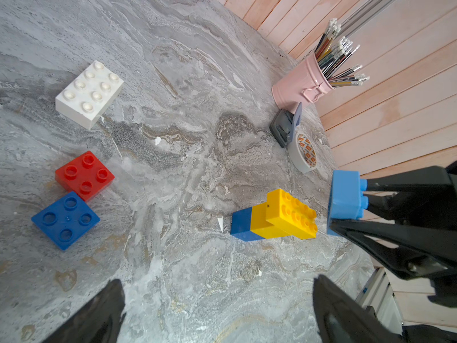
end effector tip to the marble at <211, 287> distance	6 in
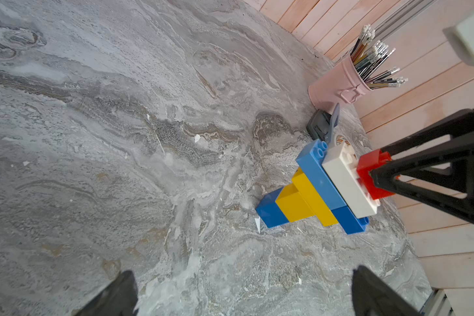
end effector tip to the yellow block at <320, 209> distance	6 in
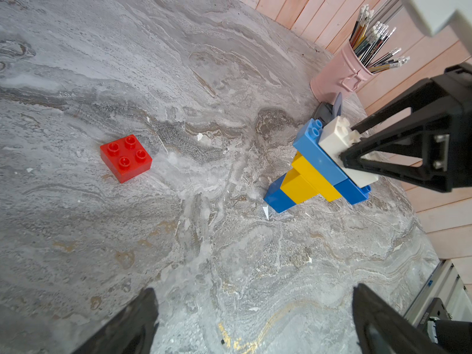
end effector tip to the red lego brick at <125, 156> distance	6 in
